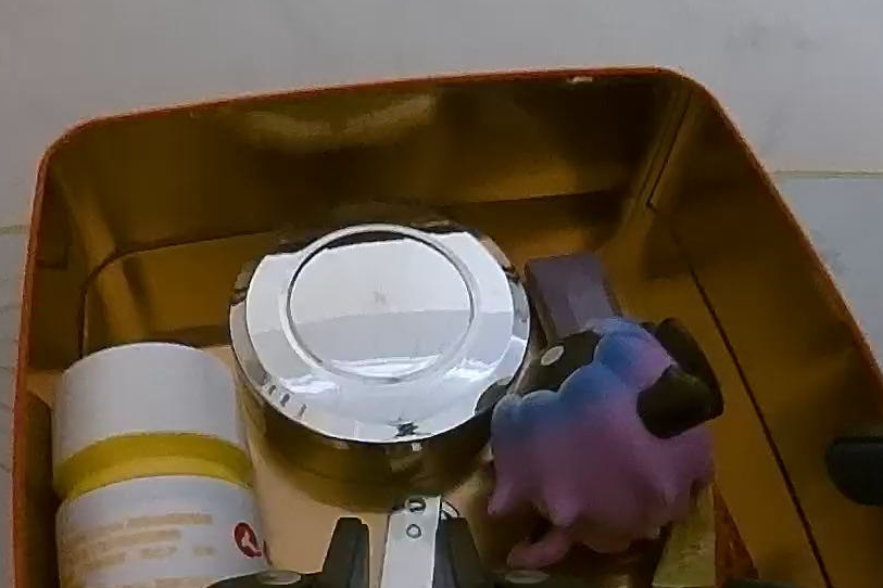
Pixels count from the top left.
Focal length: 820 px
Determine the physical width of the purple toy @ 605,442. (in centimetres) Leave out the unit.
4.7
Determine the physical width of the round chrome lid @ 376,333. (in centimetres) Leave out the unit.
7.3
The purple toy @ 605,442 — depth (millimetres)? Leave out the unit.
155
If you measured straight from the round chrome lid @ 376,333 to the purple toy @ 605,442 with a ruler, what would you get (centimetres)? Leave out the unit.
6.5
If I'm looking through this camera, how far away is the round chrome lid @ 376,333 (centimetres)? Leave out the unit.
19.5
